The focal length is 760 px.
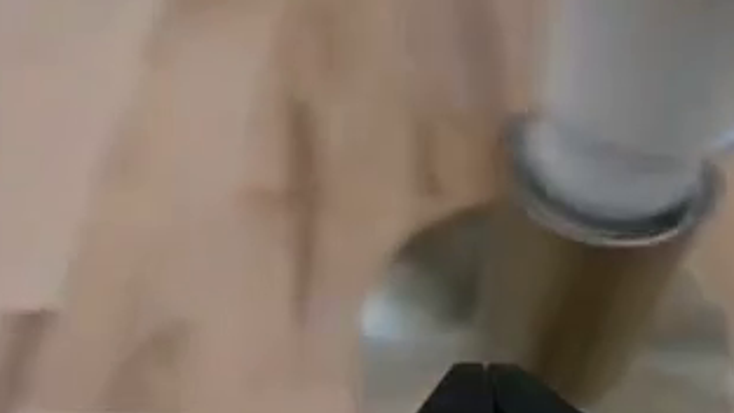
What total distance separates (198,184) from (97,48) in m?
0.082

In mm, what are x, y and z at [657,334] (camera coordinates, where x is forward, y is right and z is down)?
(206, 82, 36)

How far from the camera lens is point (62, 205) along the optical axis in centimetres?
24.2

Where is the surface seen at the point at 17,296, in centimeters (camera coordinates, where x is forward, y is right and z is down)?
(21.9, -9.8, 2.6)

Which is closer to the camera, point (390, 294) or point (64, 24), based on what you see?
point (390, 294)

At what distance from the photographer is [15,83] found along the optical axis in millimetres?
280

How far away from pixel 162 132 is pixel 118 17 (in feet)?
0.225

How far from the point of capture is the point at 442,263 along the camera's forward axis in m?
0.225

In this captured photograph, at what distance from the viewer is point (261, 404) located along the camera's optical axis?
0.644 feet

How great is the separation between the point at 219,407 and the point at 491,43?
17.5cm

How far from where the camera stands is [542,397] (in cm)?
8.9

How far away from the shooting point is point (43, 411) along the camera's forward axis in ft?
0.643

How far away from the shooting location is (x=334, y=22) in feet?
0.997

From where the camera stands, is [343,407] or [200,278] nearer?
[343,407]

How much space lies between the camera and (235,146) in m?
0.259

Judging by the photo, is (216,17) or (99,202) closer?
(99,202)

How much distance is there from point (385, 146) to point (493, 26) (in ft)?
0.261

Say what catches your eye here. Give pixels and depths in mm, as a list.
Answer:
- socket (606, 268): 154 mm
